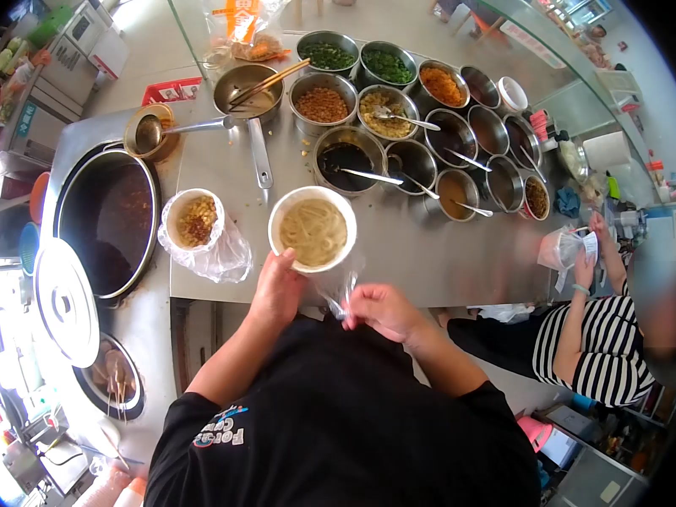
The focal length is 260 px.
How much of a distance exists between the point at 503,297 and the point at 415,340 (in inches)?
29.97

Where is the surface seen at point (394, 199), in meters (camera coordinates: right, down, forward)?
(0.154, -0.145, 0.688)

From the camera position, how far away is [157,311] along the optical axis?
531 mm

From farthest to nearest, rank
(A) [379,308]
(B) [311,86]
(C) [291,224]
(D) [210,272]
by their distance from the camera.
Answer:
(B) [311,86] → (D) [210,272] → (C) [291,224] → (A) [379,308]

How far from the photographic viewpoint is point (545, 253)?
2.186 ft

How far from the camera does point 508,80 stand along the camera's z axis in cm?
55.3

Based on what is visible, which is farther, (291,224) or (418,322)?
(291,224)

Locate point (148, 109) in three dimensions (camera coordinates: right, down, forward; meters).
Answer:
(-0.480, -0.382, 0.463)

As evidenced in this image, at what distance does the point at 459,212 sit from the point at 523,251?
46.6cm

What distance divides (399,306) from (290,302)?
0.174m

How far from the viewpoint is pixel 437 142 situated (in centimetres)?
64.4

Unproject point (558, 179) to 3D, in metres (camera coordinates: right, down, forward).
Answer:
(0.919, -0.310, 0.759)

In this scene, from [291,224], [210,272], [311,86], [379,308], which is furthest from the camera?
[311,86]

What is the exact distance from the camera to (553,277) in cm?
72.2

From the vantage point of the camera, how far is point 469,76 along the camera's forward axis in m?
0.574

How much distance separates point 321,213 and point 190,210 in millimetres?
276

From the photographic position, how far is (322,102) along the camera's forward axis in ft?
1.862

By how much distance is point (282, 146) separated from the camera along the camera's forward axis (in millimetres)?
647

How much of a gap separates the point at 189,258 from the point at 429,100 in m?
0.694

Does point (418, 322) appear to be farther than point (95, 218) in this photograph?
No

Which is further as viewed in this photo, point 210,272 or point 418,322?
point 210,272

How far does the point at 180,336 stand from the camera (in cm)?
74.5

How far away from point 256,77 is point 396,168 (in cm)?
41.2
